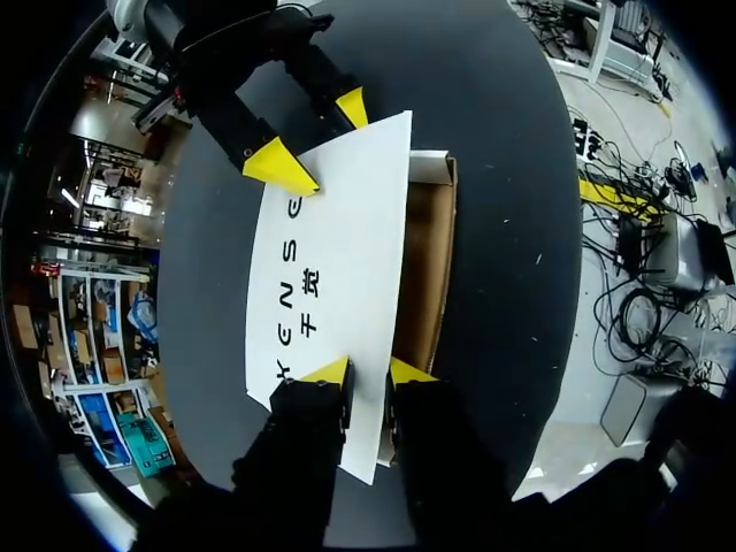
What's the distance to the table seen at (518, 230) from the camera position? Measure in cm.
13.5 centimetres

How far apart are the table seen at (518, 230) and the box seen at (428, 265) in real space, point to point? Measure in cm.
6.5 centimetres

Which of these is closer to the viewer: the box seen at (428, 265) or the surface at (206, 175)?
the box seen at (428, 265)

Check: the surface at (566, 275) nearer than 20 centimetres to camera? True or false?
true

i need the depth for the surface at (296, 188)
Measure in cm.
11.6 centimetres

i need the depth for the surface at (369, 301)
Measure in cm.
10.8 centimetres

